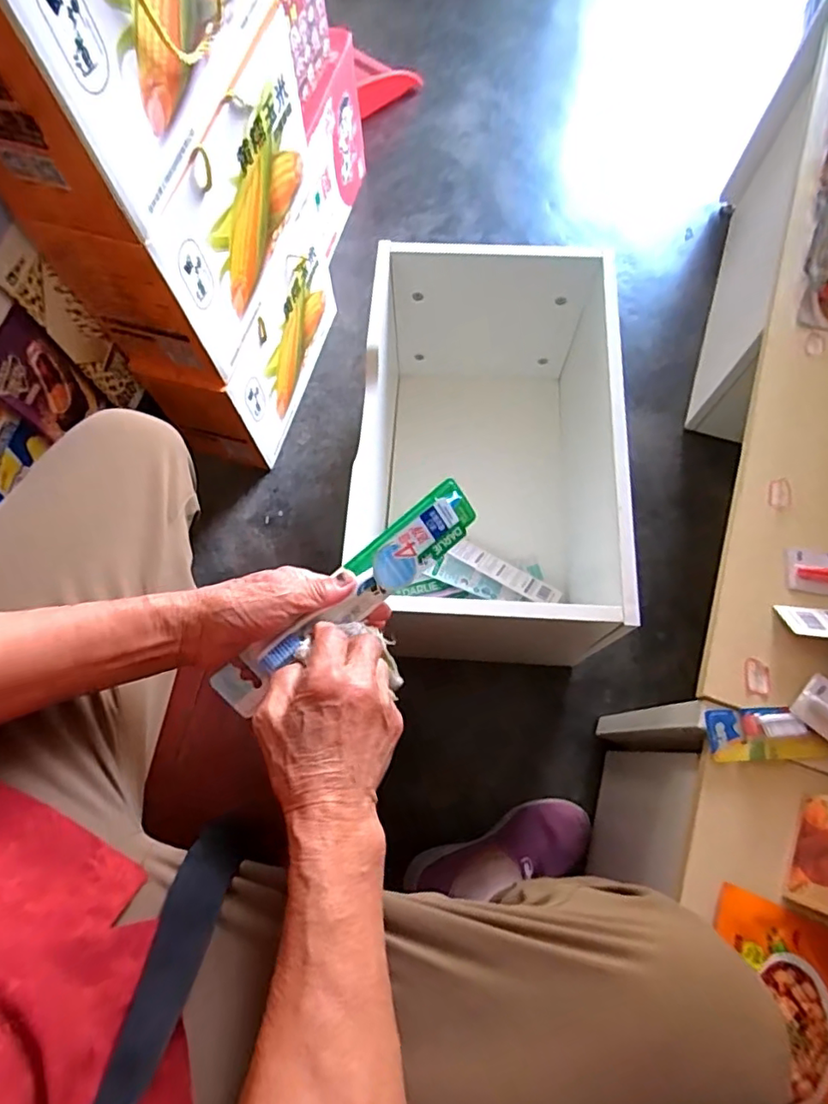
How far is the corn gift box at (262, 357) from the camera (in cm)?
85.1
